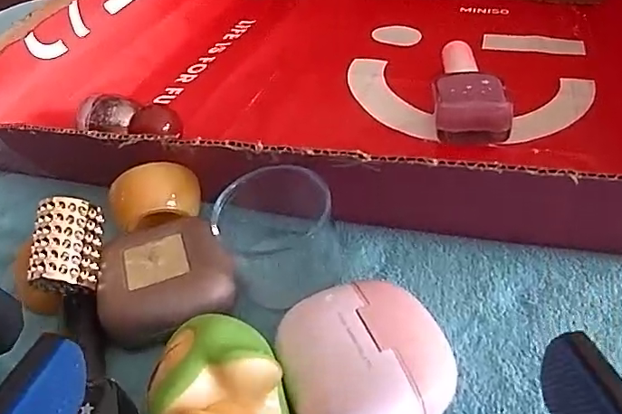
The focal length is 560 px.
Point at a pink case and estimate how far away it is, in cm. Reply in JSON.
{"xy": [369, 374], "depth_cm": 13.3}
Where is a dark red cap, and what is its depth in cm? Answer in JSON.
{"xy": [129, 117], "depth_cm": 26.3}
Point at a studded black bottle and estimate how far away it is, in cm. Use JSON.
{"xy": [74, 274], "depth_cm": 17.2}
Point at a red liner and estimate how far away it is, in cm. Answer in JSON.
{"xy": [311, 58], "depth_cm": 32.9}
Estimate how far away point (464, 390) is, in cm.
14.9
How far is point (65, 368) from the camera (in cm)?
9.8
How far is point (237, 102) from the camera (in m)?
0.30
